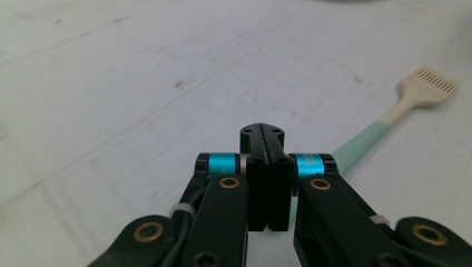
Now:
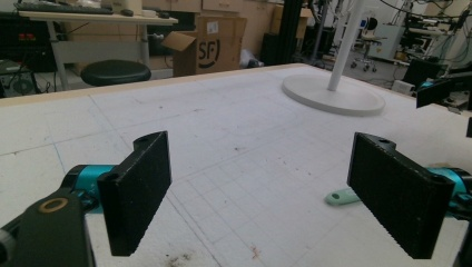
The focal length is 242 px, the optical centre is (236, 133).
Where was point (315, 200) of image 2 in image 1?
hidden
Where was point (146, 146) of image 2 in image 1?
on the gripper
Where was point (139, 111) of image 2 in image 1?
[19, 34]
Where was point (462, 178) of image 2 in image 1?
on the gripper
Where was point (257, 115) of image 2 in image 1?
[214, 17]
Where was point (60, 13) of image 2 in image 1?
out of view
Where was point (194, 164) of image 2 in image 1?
[106, 125]
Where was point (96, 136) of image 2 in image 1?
out of view
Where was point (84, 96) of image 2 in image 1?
out of view
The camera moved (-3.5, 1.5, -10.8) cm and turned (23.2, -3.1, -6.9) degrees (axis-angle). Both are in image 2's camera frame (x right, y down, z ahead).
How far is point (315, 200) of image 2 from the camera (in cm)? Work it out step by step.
Match in image 1: hidden, so can't triangulate
Depth by eye ≈ 23.1 cm
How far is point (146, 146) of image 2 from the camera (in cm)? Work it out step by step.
Match in image 1: it moves with the camera, so can't triangulate
Depth by eye ≈ 8.4 cm
